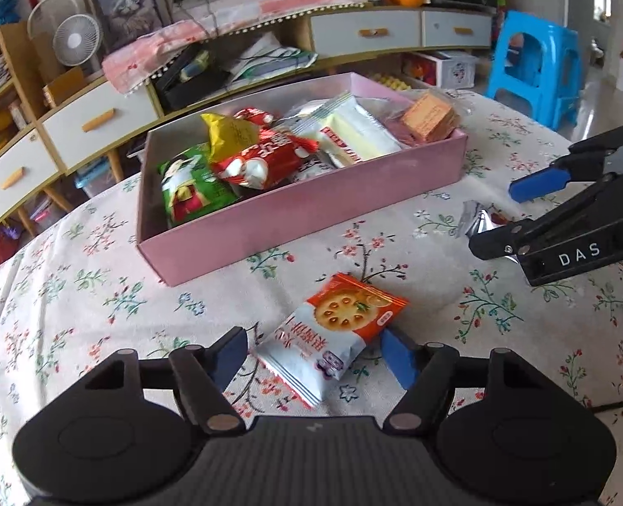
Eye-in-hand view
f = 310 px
<question>How much farther than the spot at pixel <138, 236> is the spot at pixel <210, 156> from the camera? Give it in cm.</question>
<answer>5.8 cm.</answer>
<question>Need depth of the spot at pixel <201, 190> from the camera. Give it in cm.</question>
<answer>19.7 cm.</answer>
<question>Can you tell if the spot at pixel <231, 296> is more than 8.5 cm away from the camera? Answer yes or no.</question>
<answer>Yes.</answer>
<question>Please give distance of the spot at pixel <201, 190> from the spot at pixel <210, 156>. Give it in cm.</question>
<answer>4.7 cm.</answer>
<question>Of the two, the spot at pixel <273, 11> and the spot at pixel <212, 399>, which one is farther back?</question>
<answer>The spot at pixel <273, 11>.</answer>
